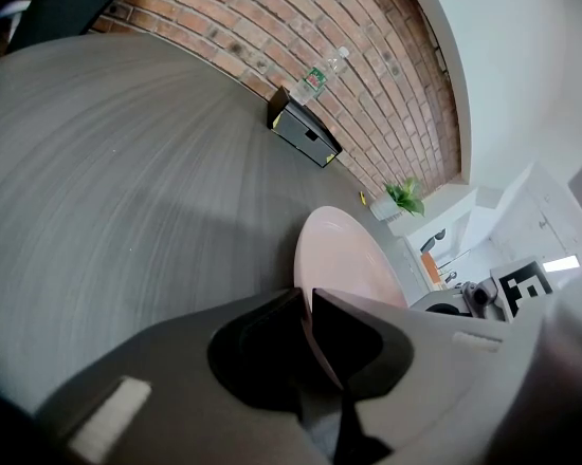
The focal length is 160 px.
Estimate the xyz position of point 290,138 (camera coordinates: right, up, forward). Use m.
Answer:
(-0.004, 0.229, 0.352)

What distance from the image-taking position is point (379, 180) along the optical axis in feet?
2.755

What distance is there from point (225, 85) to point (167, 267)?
0.466 metres

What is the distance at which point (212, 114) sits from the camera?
202mm

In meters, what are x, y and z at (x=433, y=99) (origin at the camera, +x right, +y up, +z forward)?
(0.657, 0.600, 0.420)

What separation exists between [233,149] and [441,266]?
410.6 centimetres

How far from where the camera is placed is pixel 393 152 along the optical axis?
0.680 m

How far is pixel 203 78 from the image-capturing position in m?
0.244

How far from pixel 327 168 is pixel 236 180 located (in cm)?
37.9

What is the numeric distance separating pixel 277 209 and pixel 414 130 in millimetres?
870

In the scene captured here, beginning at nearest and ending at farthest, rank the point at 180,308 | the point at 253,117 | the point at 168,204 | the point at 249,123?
the point at 180,308
the point at 168,204
the point at 249,123
the point at 253,117

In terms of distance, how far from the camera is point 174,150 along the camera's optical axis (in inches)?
5.12

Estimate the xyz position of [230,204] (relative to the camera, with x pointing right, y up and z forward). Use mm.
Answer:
(-60, 27, 152)

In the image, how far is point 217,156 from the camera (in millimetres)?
170

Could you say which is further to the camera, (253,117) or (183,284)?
(253,117)

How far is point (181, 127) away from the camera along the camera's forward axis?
0.148 m

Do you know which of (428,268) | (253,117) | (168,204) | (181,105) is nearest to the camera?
(168,204)

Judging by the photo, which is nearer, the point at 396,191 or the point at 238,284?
the point at 238,284

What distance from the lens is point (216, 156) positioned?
169 mm

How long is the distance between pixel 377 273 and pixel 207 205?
0.886ft

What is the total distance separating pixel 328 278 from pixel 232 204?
132 mm

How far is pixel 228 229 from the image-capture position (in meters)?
0.137
